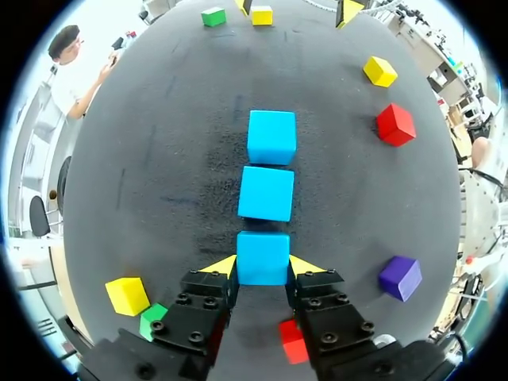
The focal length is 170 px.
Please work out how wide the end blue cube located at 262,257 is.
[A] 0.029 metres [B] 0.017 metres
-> [A]
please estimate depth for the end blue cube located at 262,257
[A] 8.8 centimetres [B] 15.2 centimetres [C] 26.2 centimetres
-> [A]
